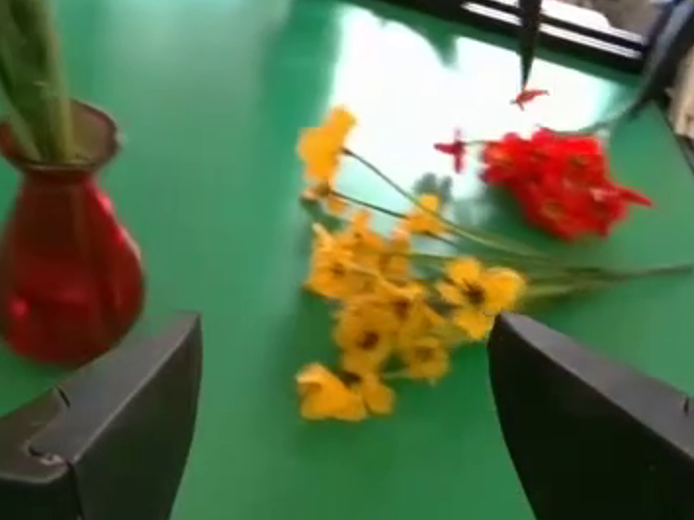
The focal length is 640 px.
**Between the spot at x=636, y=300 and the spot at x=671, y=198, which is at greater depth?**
The spot at x=671, y=198

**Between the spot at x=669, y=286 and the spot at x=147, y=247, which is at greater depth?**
The spot at x=669, y=286

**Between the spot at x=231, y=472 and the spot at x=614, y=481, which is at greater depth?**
The spot at x=231, y=472

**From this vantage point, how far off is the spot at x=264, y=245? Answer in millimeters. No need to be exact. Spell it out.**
Three hundred fifty-five millimetres

